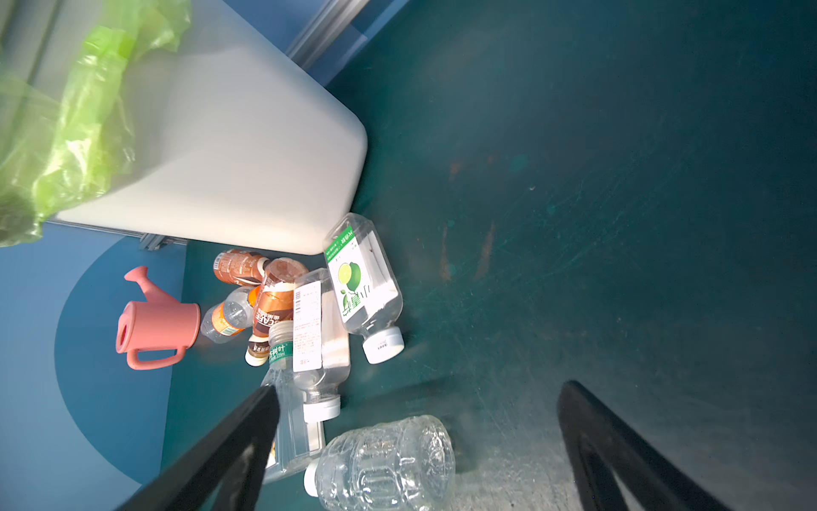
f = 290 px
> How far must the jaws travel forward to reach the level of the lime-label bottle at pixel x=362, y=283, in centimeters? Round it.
19 centimeters
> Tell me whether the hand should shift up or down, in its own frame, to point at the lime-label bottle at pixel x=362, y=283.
down
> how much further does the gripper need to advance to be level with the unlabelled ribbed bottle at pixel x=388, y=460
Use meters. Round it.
0.06 meters
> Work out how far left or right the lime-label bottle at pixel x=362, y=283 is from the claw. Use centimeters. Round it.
left by 5 centimeters
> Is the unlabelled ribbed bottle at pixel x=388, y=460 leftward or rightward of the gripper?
left
